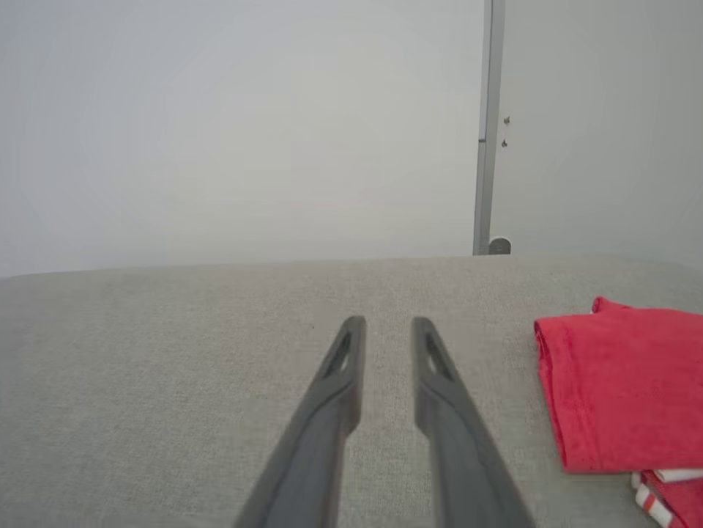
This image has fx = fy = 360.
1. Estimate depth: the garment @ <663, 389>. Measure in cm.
20.7 centimeters
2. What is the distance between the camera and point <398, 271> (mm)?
423 millimeters
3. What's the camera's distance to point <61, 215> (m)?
0.747 meters
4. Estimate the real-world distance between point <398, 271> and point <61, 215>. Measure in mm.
711 millimeters
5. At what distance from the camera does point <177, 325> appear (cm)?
37.5 centimeters
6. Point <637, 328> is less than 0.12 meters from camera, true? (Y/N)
N
